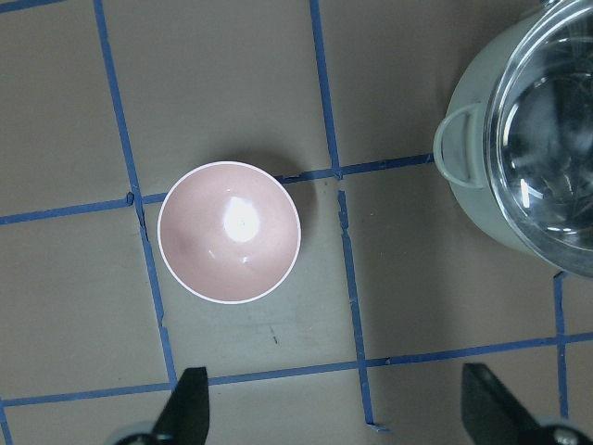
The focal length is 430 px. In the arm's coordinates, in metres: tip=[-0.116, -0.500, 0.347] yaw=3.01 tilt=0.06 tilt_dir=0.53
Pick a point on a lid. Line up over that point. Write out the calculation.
Lid: at (538, 143)
Going straight down, the gripper lands at: (323, 230)
Error right in the picture: about 0.215 m
Error up in the picture: about 0.098 m
Picture right, in the arm's axes = (cos(yaw), sin(yaw)) = (cos(3.01), sin(3.01)) = (-0.991, 0.131)
Picture up, in the arm's axes = (-sin(yaw), cos(yaw)) = (-0.131, -0.991)
Move = error right * picture right + error up * picture up = 0.215 * (-0.991, 0.131) + 0.098 * (-0.131, -0.991) = (-0.226, -0.069) m
New position = tip + move = (-0.116, -0.500) + (-0.226, -0.069) = (-0.342, -0.569) m
Length of the move = sqrt((-0.226)^2 + (-0.069)^2) = 0.236 m
Already lined up (within 0.02 m)? 0.236 >= 0.02, so no
